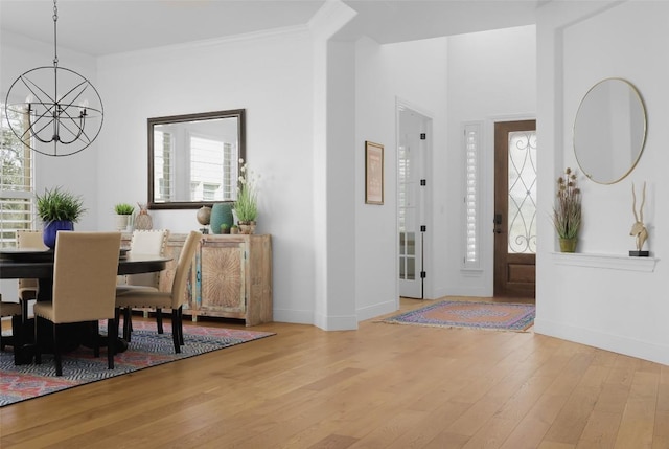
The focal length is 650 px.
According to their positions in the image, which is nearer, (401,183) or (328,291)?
(328,291)

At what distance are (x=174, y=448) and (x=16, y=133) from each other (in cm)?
480

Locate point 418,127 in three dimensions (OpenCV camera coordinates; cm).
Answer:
(103, -119, 799)

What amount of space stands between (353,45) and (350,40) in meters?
0.06

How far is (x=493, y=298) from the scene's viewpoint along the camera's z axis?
26.5 ft

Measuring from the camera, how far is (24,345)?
4.42 m

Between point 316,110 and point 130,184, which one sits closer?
point 316,110

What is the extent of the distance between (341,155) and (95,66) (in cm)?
337

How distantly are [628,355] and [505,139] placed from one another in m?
4.13

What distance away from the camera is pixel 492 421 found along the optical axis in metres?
3.08

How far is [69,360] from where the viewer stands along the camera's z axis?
14.5 ft

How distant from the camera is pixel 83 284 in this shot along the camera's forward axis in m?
4.04

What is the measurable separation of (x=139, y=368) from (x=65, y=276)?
2.49 feet

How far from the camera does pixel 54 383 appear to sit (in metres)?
3.81

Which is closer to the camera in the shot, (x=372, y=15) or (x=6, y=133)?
(x=372, y=15)

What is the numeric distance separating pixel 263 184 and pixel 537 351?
2.98 m

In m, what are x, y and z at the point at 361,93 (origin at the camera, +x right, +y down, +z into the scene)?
(0.25, -1.24, 6.24)

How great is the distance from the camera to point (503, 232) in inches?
324

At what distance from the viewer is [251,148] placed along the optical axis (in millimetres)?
6457

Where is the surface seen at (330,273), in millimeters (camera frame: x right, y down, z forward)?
(-32, 434, 5789)

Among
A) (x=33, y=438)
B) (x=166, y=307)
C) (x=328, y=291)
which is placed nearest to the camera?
(x=33, y=438)

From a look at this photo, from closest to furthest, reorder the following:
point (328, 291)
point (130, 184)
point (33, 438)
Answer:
point (33, 438) → point (328, 291) → point (130, 184)

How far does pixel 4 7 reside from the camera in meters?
5.71
